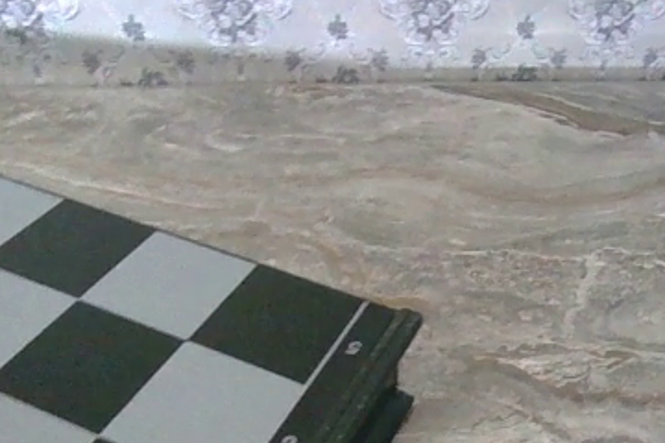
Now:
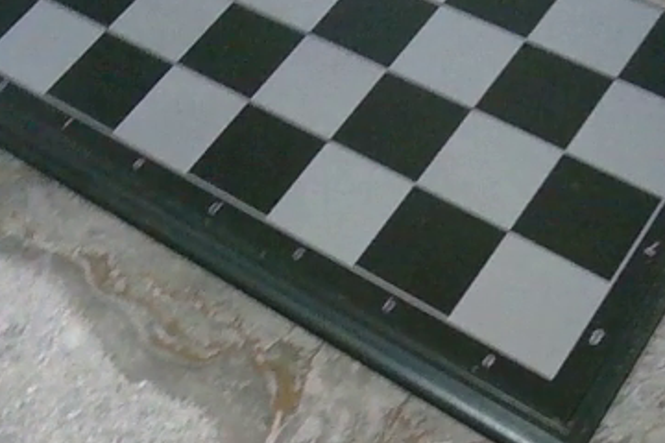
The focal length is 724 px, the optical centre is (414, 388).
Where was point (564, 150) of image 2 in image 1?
[98, 434]
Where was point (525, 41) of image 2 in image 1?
[76, 301]
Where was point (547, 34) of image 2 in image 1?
[108, 292]
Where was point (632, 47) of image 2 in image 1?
[213, 304]
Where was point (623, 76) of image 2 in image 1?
[196, 338]
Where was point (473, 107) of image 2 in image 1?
out of view
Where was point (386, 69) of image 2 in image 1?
out of view
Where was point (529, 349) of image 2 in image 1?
out of view
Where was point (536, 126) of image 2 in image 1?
[65, 405]
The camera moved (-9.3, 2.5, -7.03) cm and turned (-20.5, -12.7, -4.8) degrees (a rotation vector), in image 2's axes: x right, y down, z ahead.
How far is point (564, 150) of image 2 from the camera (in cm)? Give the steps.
In image 1: (98, 434)
Lens distortion: small
Without the rotation = (98, 434) rotated by (20.5, 12.7, 4.8) degrees = (274, 154)
Disparity in x = 274 - 564 = -290 px
Pixels from centre = 274 - 414 = -140 px
Depth = (focal length * move right - pixels from centre * move ahead) / disparity = (724 * (-9.3) - (-140) * (-7.03)) / (-290) = (-6733.2 - 984.2) / (-290) = -7717.4 / (-290) = 26.6 cm
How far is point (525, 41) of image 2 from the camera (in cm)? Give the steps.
In image 1: (76, 301)
Lens distortion: small
Without the rotation = (76, 301) rotated by (20.5, 12.7, 4.8) degrees = (249, 8)
Disparity in x = 249 - 525 = -276 px
Pixels from centre = 249 - 414 = -165 px
Depth = (focal length * move right - pixels from centre * move ahead) / disparity = (724 * (-9.3) - (-165) * (-7.03)) / (-276) = (-6733.2 - 1159.95) / (-276) = -7893.15 / (-276) = 28.6 cm
